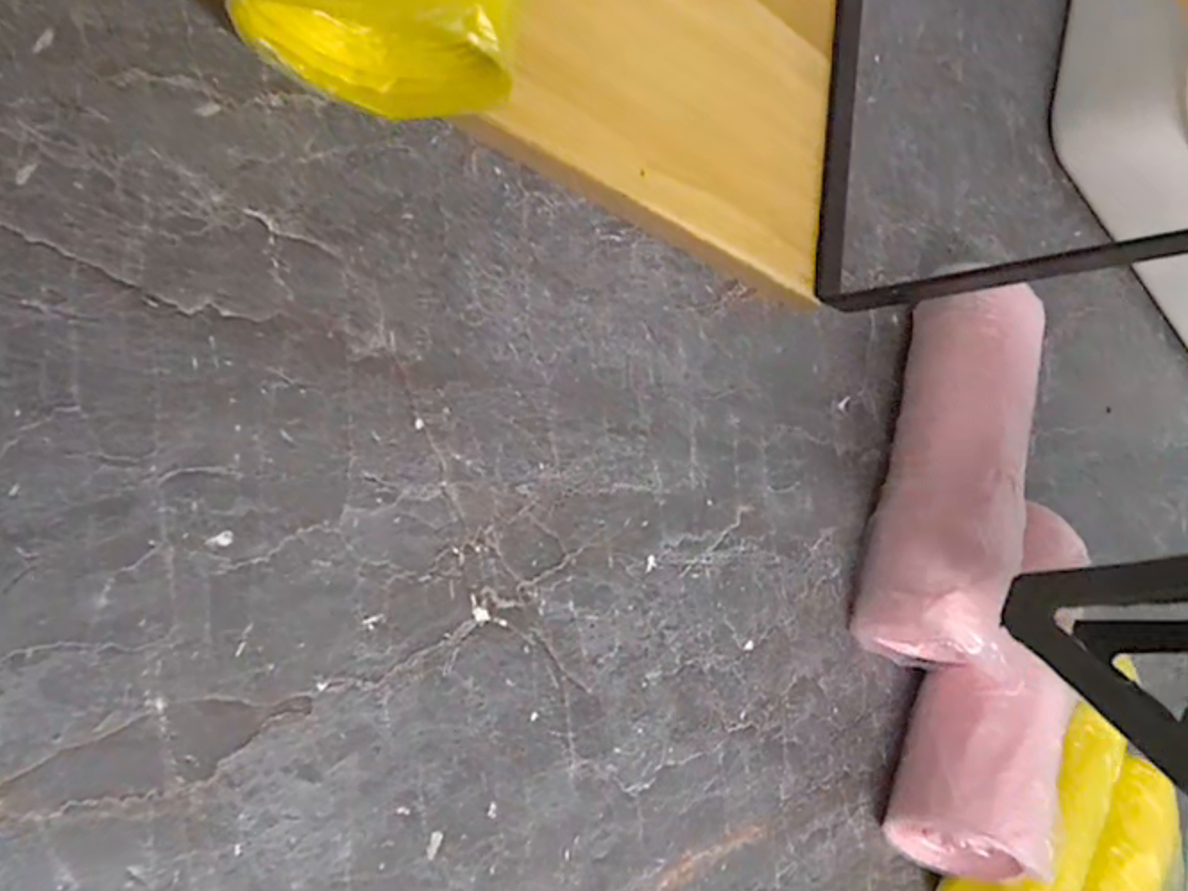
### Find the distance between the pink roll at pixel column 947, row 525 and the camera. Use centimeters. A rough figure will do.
around 41 cm

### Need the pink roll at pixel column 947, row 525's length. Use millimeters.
around 131 mm

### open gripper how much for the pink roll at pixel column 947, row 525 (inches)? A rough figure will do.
around 2 in

